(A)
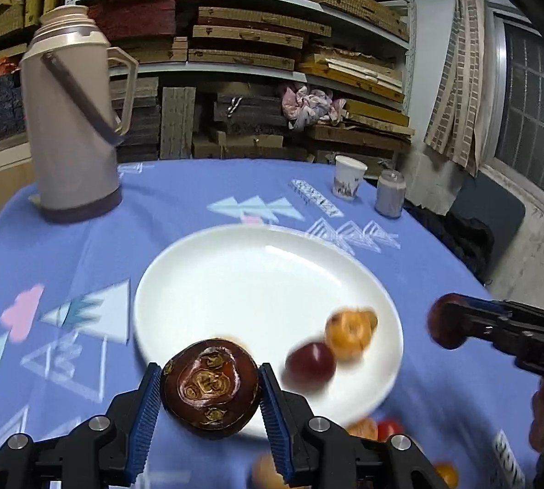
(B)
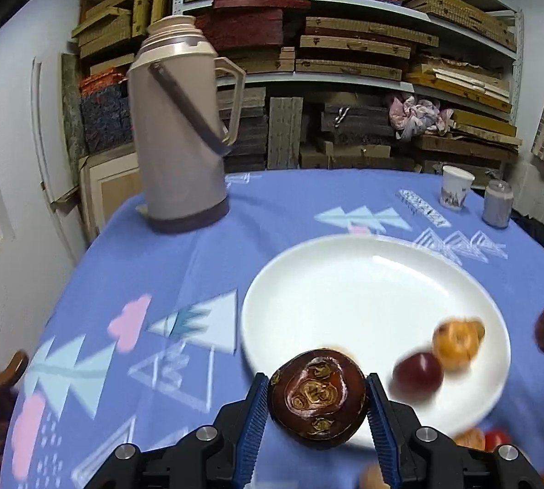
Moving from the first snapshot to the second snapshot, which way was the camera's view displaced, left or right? left
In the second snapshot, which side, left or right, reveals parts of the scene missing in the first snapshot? left
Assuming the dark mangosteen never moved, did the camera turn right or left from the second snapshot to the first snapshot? right
